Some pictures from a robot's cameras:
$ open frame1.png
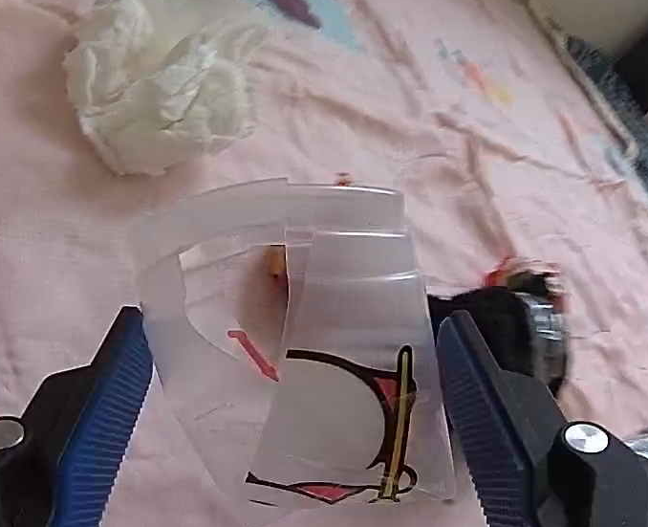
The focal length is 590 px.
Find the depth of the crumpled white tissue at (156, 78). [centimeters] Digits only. 20.4
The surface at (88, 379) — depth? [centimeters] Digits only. 9.1
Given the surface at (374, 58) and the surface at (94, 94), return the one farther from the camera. surface at (374, 58)
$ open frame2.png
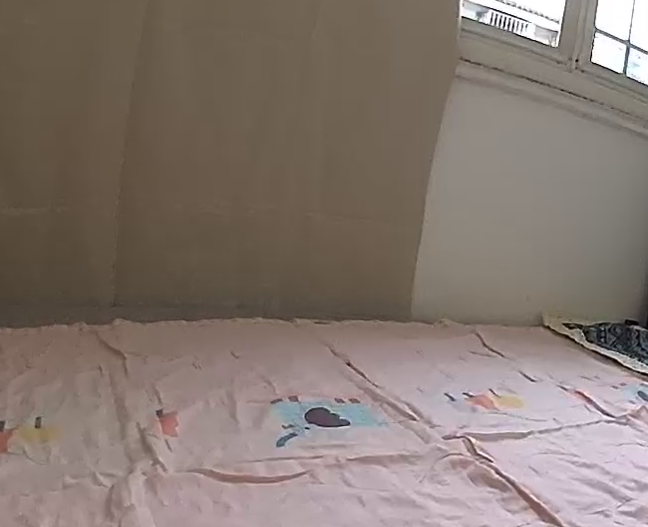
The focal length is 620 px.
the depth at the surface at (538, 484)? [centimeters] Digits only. 54.6
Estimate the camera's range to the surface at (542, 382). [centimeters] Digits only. 90.1
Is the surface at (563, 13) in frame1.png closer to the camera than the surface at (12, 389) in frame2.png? No
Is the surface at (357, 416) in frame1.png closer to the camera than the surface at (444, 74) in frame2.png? Yes
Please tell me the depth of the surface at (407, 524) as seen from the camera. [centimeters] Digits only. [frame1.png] 21.3
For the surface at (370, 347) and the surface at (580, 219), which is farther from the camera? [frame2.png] surface at (580, 219)
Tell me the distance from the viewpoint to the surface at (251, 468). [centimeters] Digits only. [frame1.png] 11.9
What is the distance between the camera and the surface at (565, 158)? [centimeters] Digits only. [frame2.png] 127.7
